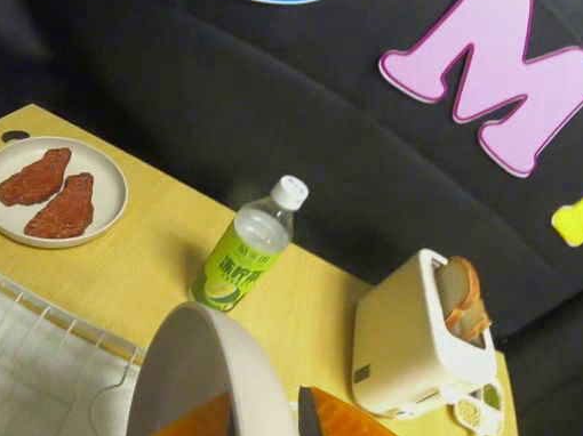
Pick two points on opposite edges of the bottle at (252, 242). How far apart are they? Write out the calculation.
Real size ≈ 5.8 cm
Edges: (227, 226), (276, 257)
Size in pixels = √((276 − 227)² + (257 − 226)²) = 58 px
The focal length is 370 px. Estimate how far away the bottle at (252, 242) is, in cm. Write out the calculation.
Depth = focal length × real size / size in pixels = 370 × 5.8 / 58 = 37.0 cm
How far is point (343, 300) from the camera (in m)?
0.572
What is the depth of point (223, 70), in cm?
49.6
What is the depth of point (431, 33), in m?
0.424
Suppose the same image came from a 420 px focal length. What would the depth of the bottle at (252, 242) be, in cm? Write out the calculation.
Depth = focal length × real size / size in pixels = 420 × 5.8 / 58 = 42.0 cm
